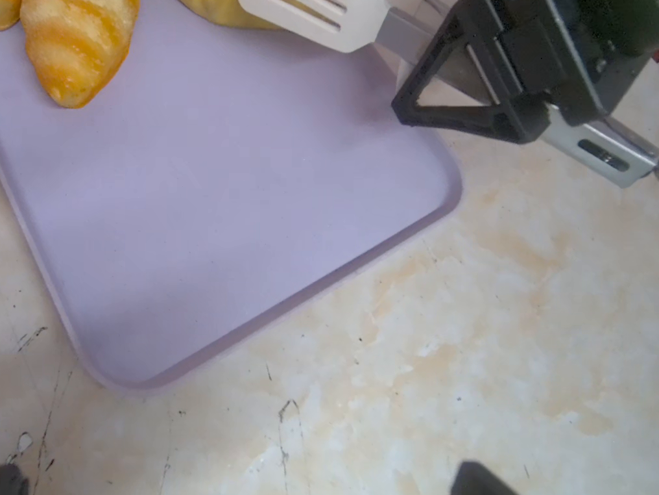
Any idea how far the lilac tray @ (213, 194) is from pixel (573, 488)? A rough figure will do. 26 centimetres
Any idea how far pixel (516, 21) is from pixel (266, 421)? A rough figure will do. 20 centimetres
Any idea how far pixel (275, 89) is from pixel (61, 445)? A rough figure will do. 24 centimetres
Any idea how far pixel (421, 453) is from pixel (542, 94)? A rough figure will do. 17 centimetres
the depth at the lilac tray @ (213, 194)? A rough figure will do. 26 centimetres
So how far away from us is pixel (421, 453) in this picture? A rough figure will do. 25 centimetres
For this image, determine the depth of pixel (573, 488). A rough figure will do. 28 centimetres
is pixel (542, 94) closer than 30 centimetres to the camera
Write 1 for yes and 0 for no. 1
